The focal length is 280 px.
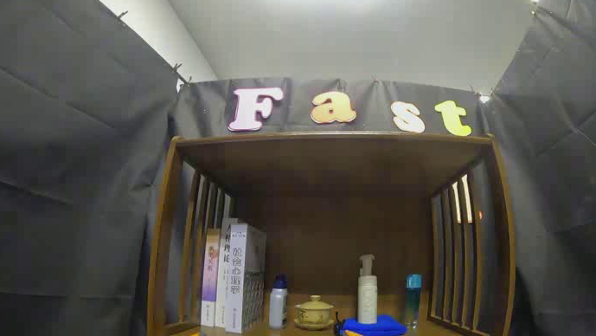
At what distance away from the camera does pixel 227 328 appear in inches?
17.13

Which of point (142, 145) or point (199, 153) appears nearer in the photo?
point (199, 153)

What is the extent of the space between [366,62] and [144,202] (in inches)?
79.40

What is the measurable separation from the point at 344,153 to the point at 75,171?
2.935 feet

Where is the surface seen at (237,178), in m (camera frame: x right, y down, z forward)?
(-0.134, 0.026, 0.621)

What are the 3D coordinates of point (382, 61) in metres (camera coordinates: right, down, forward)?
(0.700, -1.024, 2.125)

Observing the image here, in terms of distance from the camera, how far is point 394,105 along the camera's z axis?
1.62 metres

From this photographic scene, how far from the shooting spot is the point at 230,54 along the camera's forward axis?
7.236ft

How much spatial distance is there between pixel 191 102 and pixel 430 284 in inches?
60.96

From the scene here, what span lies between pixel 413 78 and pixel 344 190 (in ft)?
6.58

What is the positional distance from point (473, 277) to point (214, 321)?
509 millimetres

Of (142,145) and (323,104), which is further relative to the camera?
(323,104)

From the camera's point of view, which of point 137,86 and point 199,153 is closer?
point 199,153

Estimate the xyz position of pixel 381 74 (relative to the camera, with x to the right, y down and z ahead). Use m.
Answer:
(0.702, -0.922, 2.221)

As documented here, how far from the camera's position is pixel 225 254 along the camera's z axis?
20.89 inches

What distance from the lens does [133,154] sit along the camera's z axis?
1083mm

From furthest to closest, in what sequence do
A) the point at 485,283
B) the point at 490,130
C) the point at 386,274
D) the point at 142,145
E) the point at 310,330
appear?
the point at 490,130
the point at 142,145
the point at 386,274
the point at 310,330
the point at 485,283

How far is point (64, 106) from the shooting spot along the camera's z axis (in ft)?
2.47

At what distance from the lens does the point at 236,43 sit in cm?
209.6

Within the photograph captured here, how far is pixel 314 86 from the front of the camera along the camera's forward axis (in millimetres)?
1725

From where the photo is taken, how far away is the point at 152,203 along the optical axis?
1036mm

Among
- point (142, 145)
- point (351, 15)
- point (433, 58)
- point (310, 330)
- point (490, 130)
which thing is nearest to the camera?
point (310, 330)

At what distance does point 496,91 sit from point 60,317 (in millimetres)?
2502
